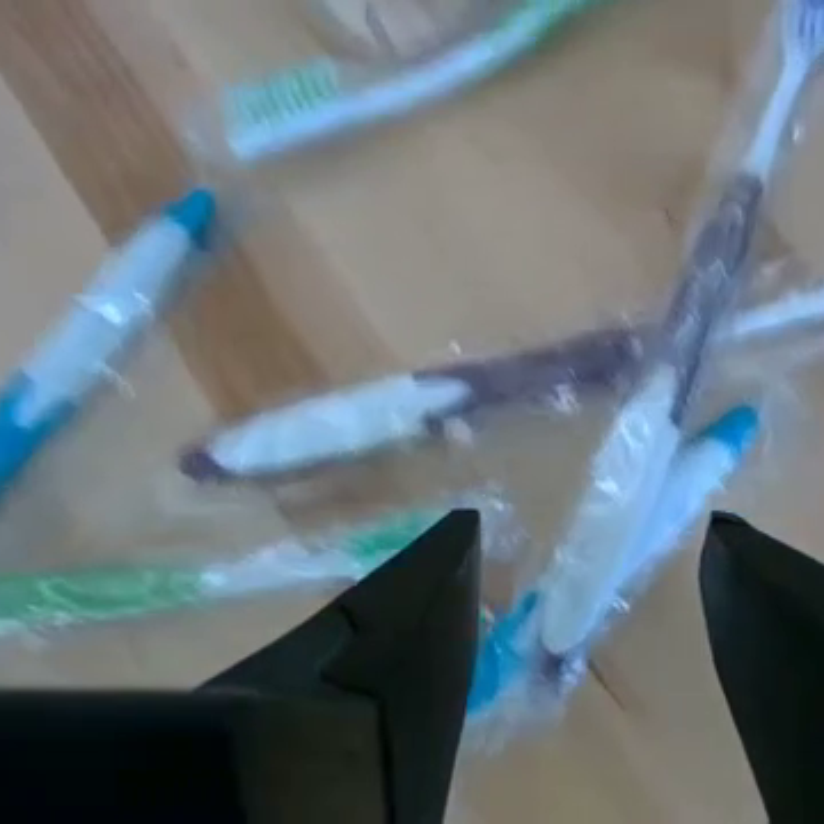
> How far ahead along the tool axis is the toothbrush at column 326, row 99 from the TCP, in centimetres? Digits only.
10.4
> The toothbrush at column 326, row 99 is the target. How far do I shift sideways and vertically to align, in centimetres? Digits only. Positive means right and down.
(-5.9, -6.4)
